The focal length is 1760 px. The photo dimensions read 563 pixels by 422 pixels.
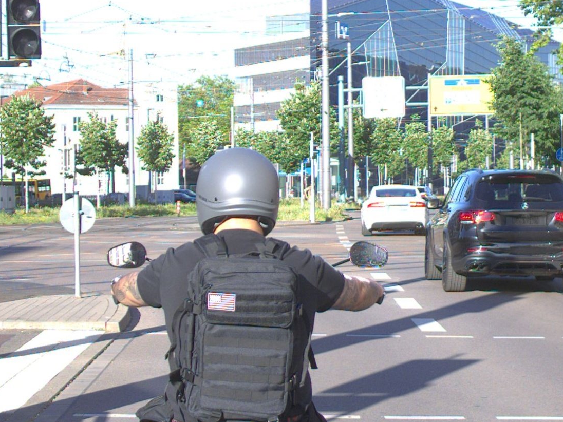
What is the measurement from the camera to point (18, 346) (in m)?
15.5

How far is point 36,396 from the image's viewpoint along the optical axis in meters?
12.2

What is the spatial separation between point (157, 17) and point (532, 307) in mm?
28091

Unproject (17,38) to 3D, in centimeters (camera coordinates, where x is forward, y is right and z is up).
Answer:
(1363, -204, 132)

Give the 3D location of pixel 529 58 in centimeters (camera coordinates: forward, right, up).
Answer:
(7439, 1051, 640)

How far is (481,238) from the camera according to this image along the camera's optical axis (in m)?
21.9

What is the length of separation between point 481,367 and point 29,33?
4553 mm

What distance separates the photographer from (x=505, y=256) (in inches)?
863

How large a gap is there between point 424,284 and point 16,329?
9332 mm

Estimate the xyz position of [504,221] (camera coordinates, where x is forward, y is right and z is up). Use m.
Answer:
(21.94, 2.79, -0.13)

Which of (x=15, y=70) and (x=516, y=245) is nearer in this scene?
(x=15, y=70)

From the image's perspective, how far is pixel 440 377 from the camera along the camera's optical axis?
44.8 ft

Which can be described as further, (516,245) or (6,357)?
(516,245)

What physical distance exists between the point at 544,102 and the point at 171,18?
34847 millimetres

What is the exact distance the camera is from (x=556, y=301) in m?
21.7

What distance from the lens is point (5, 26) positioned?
1374 cm

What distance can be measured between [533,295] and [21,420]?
41.3 ft

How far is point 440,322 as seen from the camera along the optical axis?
1872 centimetres

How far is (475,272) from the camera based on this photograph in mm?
22385

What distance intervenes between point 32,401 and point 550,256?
1126cm
